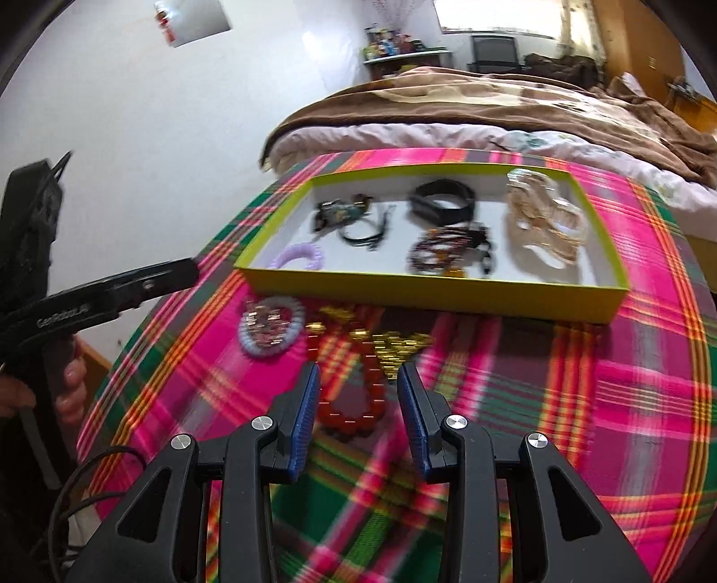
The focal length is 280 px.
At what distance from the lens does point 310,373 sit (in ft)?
0.354

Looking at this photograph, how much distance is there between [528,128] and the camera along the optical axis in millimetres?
465

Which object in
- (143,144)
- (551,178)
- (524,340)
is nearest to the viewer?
(524,340)

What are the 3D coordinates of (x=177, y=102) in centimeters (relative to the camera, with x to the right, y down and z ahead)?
(-86.7, -96.1, 85.8)

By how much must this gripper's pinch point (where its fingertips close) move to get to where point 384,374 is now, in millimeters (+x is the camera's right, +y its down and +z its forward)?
(15, 4, 22)

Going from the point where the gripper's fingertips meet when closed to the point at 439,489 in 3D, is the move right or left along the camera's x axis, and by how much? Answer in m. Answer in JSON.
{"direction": "right", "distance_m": 0.038}

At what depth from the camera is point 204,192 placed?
1182mm

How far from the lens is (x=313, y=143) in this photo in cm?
69.4

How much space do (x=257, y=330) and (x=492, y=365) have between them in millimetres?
159

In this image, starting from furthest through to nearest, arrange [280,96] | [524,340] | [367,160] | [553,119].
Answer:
[280,96] > [553,119] > [367,160] > [524,340]

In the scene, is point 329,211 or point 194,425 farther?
point 329,211

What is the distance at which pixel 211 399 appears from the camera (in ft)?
0.558

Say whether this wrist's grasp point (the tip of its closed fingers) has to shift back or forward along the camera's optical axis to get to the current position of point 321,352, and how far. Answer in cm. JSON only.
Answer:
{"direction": "forward", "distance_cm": 4.5}

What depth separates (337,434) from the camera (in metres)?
0.136

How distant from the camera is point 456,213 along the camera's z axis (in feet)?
0.665

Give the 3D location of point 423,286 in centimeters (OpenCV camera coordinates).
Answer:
(3.8, -0.8, 15.3)

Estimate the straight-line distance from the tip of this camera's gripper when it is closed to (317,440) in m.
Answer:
0.046

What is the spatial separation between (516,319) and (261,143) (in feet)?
5.517

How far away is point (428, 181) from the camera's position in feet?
0.812

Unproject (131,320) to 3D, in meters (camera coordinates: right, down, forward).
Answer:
(-1.079, 0.092, 0.995)

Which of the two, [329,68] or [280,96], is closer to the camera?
[280,96]

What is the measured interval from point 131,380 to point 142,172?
3.912 ft

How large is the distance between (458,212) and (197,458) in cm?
22.3

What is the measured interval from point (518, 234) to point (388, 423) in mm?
162

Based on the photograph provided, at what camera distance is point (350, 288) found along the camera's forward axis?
6.94 inches

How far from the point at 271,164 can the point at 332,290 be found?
85.2 centimetres

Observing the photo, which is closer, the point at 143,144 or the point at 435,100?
the point at 435,100
